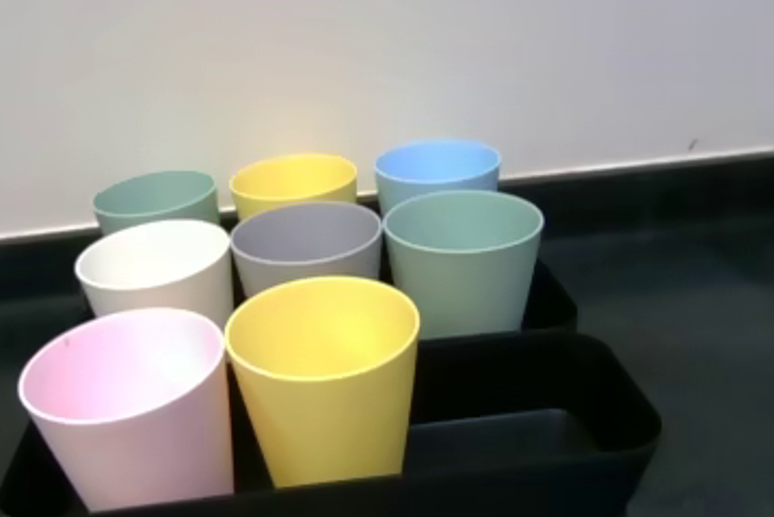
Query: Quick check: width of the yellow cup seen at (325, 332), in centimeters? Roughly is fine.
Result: 6
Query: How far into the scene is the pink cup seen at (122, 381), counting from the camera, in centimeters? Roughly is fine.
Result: 28
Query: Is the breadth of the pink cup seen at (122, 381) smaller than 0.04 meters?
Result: no
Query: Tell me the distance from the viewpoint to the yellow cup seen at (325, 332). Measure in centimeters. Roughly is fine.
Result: 29
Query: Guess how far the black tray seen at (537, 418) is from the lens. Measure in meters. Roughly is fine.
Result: 0.33
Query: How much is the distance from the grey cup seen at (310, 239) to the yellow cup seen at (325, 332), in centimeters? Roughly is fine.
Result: 9
